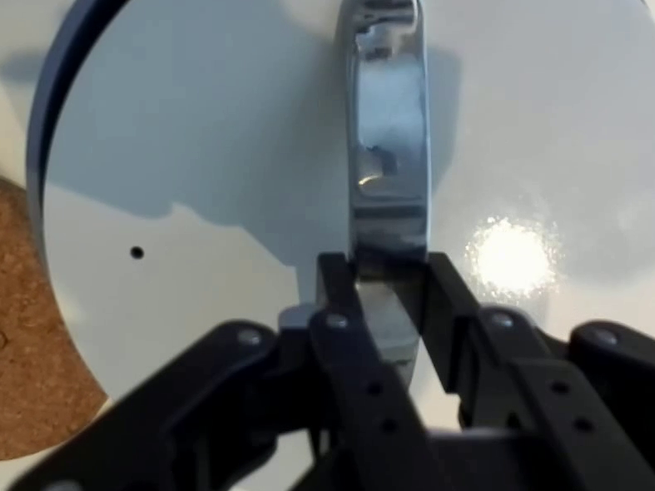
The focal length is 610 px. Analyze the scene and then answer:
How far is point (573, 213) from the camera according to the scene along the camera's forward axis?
0.194m

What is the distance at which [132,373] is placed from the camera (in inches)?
7.77

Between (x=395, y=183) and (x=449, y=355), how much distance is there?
4.5 centimetres

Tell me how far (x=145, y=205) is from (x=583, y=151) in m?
0.132

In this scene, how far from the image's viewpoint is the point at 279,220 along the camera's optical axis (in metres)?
0.186

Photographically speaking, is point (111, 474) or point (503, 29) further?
point (503, 29)

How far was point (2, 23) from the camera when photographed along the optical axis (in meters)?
0.267

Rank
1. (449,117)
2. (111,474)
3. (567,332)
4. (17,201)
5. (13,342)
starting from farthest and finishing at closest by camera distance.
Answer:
(13,342) → (17,201) → (567,332) → (449,117) → (111,474)

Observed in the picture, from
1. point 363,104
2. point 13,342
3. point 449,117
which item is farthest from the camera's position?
point 13,342

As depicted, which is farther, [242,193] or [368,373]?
[242,193]

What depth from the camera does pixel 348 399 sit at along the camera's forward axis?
0.314 ft

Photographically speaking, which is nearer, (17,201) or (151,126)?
(151,126)

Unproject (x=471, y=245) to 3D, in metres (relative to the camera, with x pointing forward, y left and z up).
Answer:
(0.193, -0.044, 0.000)

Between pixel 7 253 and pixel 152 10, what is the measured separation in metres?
0.194

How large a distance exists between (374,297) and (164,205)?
6.9cm

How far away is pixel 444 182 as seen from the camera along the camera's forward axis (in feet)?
0.608

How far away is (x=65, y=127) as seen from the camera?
6.79 inches

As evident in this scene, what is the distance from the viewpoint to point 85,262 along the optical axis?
0.186 m

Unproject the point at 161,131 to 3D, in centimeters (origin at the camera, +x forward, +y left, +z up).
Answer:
(17.4, 4.8, 3.3)

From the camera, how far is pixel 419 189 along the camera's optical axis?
0.526ft

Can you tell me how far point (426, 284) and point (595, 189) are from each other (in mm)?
68

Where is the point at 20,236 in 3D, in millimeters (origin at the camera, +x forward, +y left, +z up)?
(298, 156, 4)

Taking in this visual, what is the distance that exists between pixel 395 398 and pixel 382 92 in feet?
0.284
